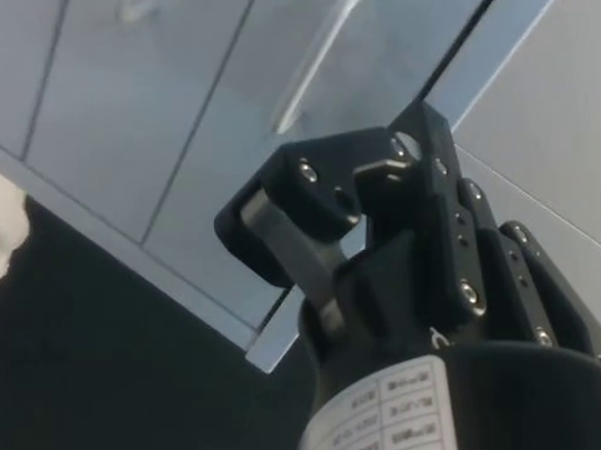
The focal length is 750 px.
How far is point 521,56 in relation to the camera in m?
1.163

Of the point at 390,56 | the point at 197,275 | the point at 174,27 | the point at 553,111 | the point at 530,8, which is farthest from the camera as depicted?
the point at 553,111

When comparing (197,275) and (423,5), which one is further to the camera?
(197,275)

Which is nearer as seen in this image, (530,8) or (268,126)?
(530,8)

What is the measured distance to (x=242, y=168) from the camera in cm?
34.3

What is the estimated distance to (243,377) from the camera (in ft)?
4.079

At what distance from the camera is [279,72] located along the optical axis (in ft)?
1.010

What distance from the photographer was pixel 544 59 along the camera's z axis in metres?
1.150

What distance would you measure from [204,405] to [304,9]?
3.243 ft

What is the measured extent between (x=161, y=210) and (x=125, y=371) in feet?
2.790

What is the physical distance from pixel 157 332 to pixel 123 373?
88 mm

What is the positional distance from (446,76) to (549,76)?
3.153 feet

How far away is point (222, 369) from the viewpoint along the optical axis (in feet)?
4.058

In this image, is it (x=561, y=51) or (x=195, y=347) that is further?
(x=195, y=347)

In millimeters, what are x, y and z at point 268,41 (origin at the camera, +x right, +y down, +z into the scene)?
(-13, -73, 302)

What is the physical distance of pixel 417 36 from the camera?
0.273m

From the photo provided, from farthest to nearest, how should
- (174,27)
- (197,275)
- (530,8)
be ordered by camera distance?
(197,275), (174,27), (530,8)

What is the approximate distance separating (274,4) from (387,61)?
0.049m

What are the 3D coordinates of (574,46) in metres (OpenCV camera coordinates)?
(0.403, -0.263, 1.123)

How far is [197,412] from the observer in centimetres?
118.2

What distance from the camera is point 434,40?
0.270 m

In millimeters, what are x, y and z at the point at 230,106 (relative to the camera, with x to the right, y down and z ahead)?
(-30, -51, 328)

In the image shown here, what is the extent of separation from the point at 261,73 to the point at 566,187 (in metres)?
1.038
